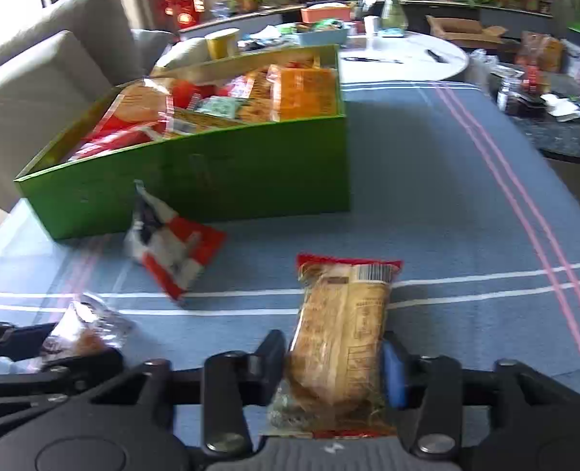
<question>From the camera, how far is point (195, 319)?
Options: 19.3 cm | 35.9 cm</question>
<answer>19.3 cm</answer>
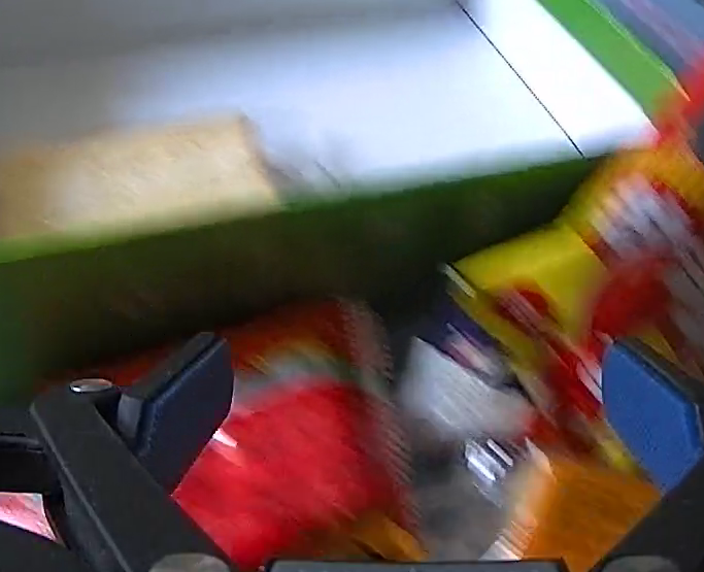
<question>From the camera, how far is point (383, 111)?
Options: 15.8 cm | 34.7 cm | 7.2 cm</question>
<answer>34.7 cm</answer>
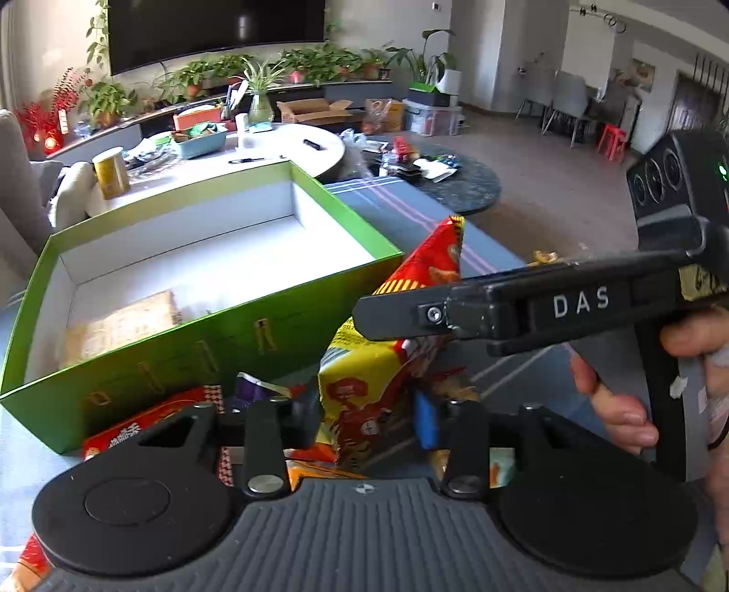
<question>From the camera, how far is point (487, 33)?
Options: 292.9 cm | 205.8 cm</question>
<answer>292.9 cm</answer>
